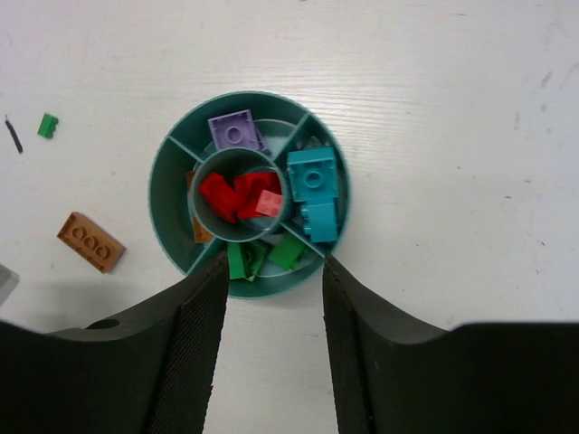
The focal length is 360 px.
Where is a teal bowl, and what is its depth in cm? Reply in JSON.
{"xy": [175, 153], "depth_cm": 28.1}
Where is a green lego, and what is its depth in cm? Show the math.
Location: (49, 122)
Edge pixels: (44, 137), (51, 116)
Span in the image = sqrt((51 - 44)^2 + (137 - 116)^2) = 22 px
Physical span: about 2.3 cm
Distance = focal length * physical span / span in the image = 360 * 2.3 / 22 = 37.6 cm
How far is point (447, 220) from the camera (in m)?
0.329
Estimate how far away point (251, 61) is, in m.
0.344
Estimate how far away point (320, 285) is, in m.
0.345
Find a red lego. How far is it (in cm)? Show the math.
Location: (223, 201)
Edge pixels: (205, 178), (234, 214)
Span in the image = sqrt((234 - 205)^2 + (214 - 178)^2) = 46 px
Physical span: about 3.3 cm
Distance = focal length * physical span / span in the image = 360 * 3.3 / 46 = 25.8 cm
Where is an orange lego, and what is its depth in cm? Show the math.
Location: (79, 232)
Edge pixels: (65, 221), (116, 261)
Span in the image = sqrt((116 - 65)^2 + (261 - 221)^2) = 65 px
Physical span: about 6.8 cm
Distance = focal length * physical span / span in the image = 360 * 6.8 / 65 = 37.7 cm
